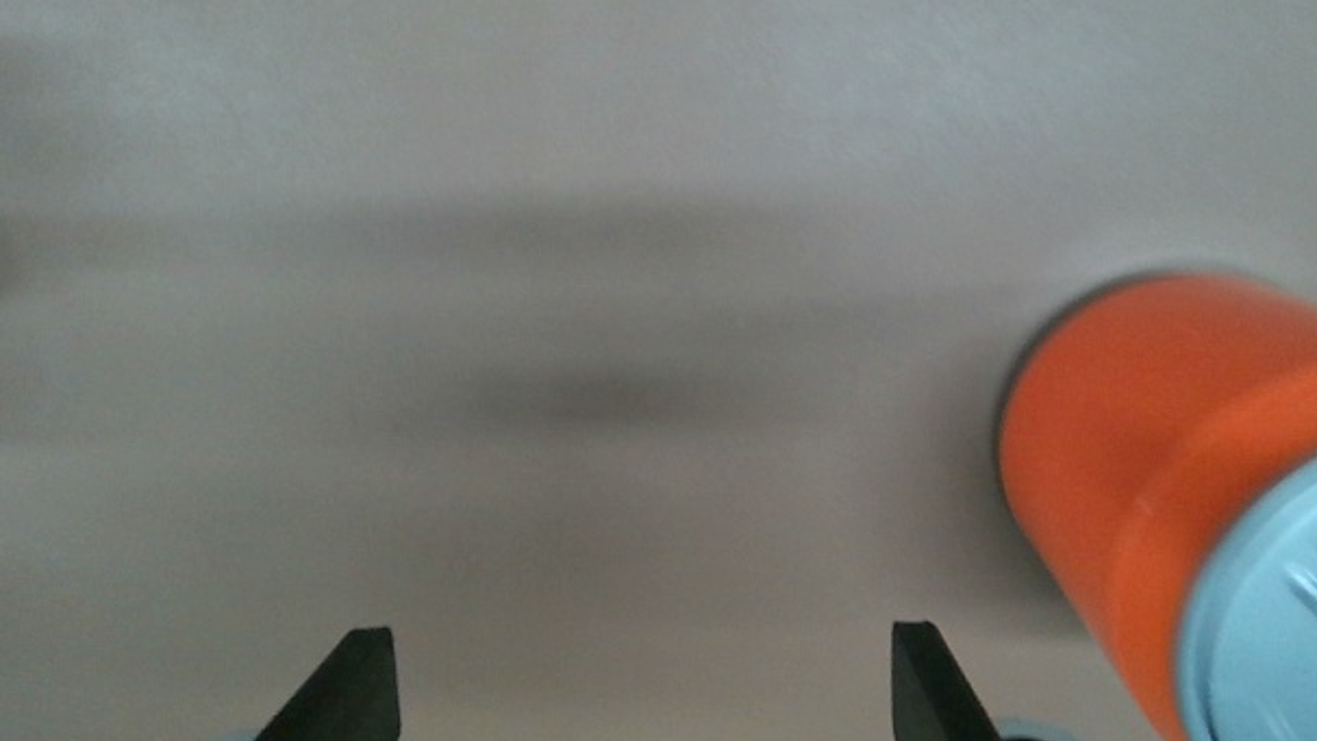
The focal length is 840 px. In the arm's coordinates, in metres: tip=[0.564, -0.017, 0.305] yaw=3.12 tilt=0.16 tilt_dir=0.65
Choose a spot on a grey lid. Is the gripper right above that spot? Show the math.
Grey lid: pixel (1305, 620)
Spot straight below the gripper: (743, 320)
Error right in the image ~ 0.188 m
Error up in the image ~ -0.053 m
Image right, in the arm's axes = (cos(yaw), sin(yaw)) = (cos(3.12), sin(3.12)) = (-1.000, 0.022)
Image up, in the arm's axes = (-sin(yaw), cos(yaw)) = (-0.022, -1.000)
Move = error right * image right + error up * image up = 0.188 * (-1.000, 0.022) + (-0.053) * (-0.022, -1.000) = (-0.187, 0.057) m
Goal = tip + move = (0.564, -0.017) + (-0.187, 0.057) = (0.377, 0.040) m
Distance to move = sqrt((-0.187)**2 + 0.057**2) = 0.195 m
Lined up (within 0.02 m)? 0.195 >= 0.02, so no
